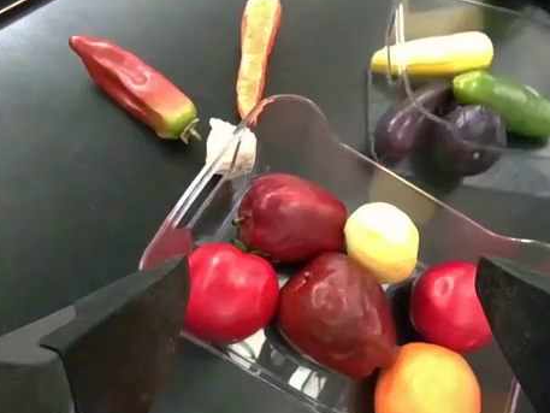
Q: Distance, pixel 293,66 to pixel 64,324, in inches? Format: JSON
A: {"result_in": 15.1}
Q: Could you check which is nearer to the camera, pixel 211,42 or pixel 160,170? Format: JSON
A: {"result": "pixel 160,170"}
Q: How far back from the lens is pixel 471,95, in inches? Format: JSON
A: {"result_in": 14.4}
